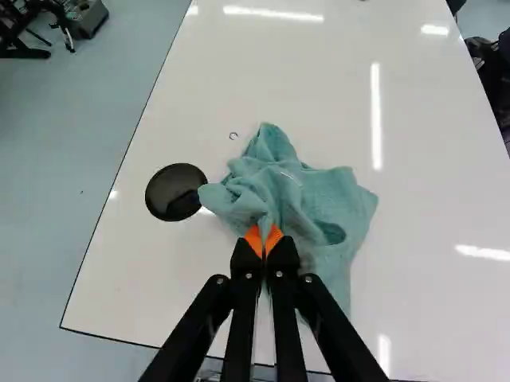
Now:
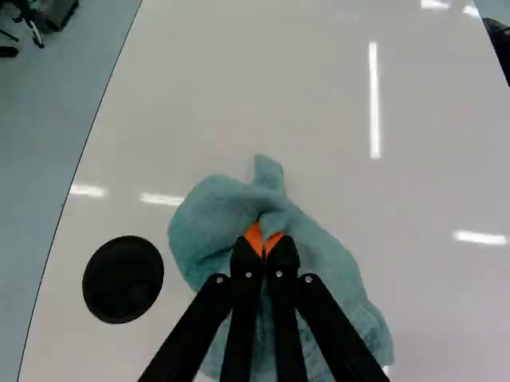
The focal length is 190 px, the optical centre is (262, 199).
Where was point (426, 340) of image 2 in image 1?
[409, 241]
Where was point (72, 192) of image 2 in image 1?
[138, 132]
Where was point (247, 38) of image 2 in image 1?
[272, 35]
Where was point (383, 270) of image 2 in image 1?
[374, 192]
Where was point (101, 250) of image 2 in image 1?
[161, 171]
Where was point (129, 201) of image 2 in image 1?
[182, 140]
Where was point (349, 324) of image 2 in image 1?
on the gripper
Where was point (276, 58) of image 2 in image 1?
[294, 49]
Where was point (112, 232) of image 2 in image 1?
[169, 160]
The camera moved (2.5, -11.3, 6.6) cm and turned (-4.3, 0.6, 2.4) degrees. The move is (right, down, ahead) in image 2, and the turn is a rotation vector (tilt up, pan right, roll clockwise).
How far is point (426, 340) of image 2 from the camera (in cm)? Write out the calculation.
Same point in image 1: (409, 241)
Lens distortion: too large to triangulate
Depth by eye: about 18.6 cm
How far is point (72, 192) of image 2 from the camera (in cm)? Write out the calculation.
Same point in image 1: (138, 132)
Lens distortion: small
Corrected for the turn = (138, 132) rotated by (4.3, -0.6, -2.4) degrees = (128, 121)
Parallax in y = 121 - 192 = -71 px
Pixels from centre = 121 - 199 = -78 px
Depth = (focal length * move down - pixels from centre * move ahead) / parallax = (190 * (-11.3) - (-78) * 6.6) / (-71) = (-2147 - (-514.8)) / (-71) = -1632.2 / (-71) = 23.0 cm
